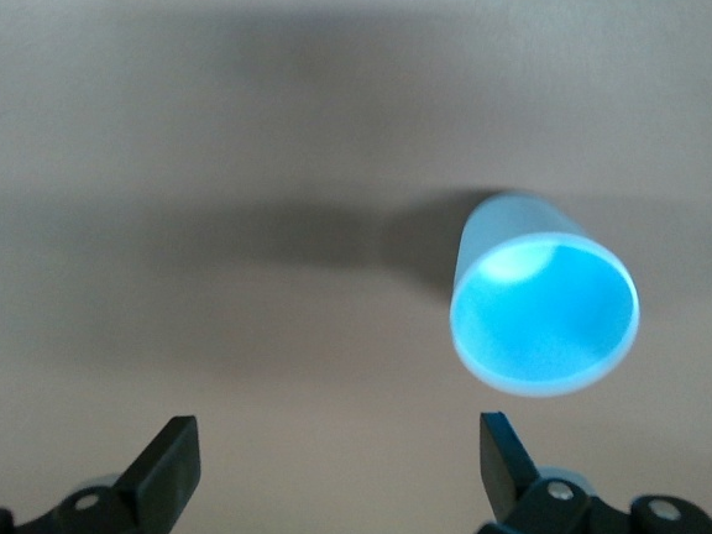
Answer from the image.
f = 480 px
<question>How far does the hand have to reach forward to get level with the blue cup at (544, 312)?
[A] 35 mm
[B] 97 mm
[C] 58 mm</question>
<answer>B</answer>
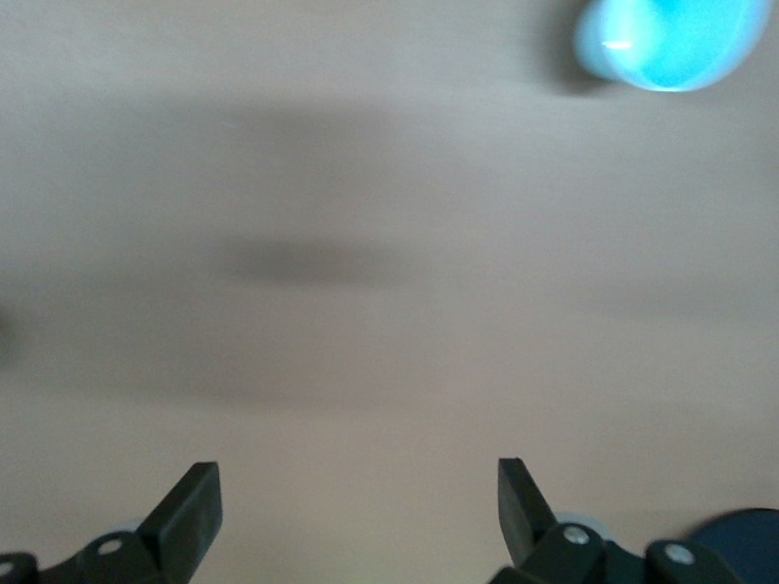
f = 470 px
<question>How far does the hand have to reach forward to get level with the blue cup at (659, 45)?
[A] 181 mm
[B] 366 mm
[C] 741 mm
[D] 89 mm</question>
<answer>A</answer>
